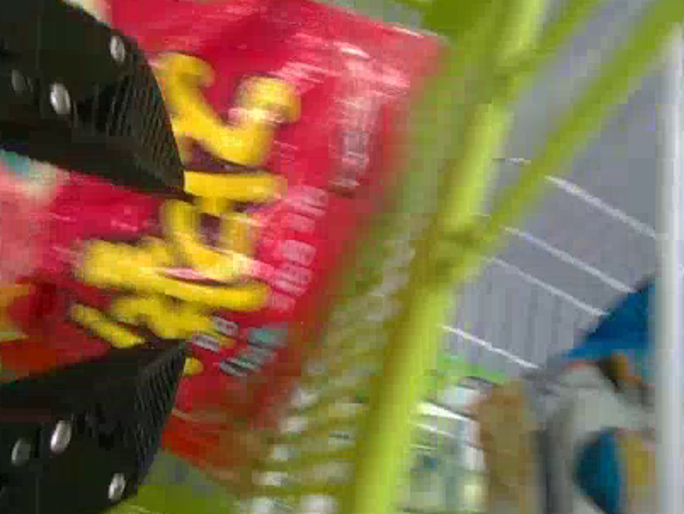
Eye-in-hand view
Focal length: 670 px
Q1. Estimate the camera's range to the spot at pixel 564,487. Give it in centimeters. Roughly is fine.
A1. 40 centimeters

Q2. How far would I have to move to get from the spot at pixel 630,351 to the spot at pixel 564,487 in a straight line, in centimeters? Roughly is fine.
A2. 10 centimeters

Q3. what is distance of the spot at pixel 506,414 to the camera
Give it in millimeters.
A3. 475 millimeters

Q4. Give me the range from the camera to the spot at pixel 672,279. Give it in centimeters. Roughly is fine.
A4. 24 centimeters

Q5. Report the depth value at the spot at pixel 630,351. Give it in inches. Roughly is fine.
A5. 16 inches

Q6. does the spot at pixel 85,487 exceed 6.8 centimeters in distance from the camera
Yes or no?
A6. yes

